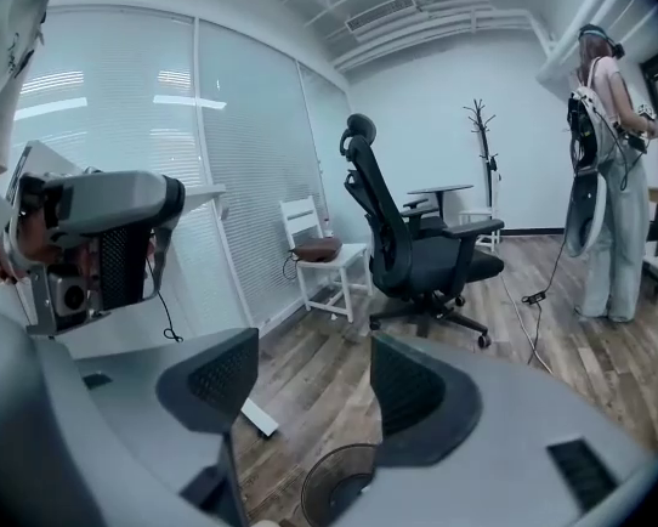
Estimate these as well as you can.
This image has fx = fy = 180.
I'm checking: point (295, 219) further than 0.6 m from the camera?
yes
depth check: point (432, 120) vs point (239, 242), which is farther
point (432, 120)
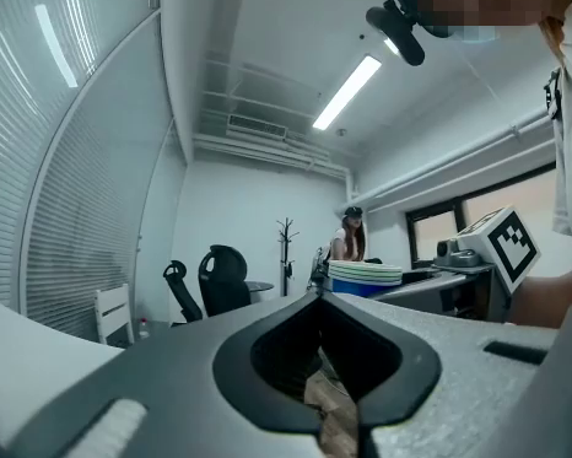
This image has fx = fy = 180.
I'm checking: point (183, 216) further than 2.1 m from the camera?
yes
depth check: point (238, 197) vs point (335, 89), which is farther
point (238, 197)
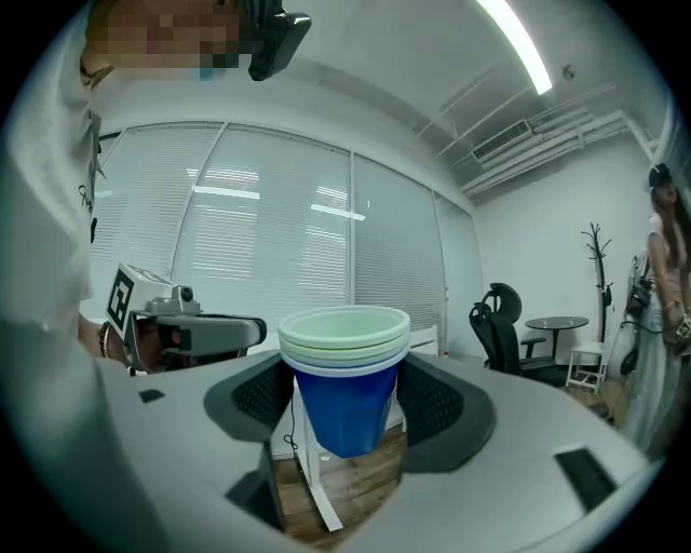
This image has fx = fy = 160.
I'm checking: point (483, 188) further than 1.3 m from the camera?
yes
depth check: point (252, 243) vs point (484, 246), which is farther
point (484, 246)
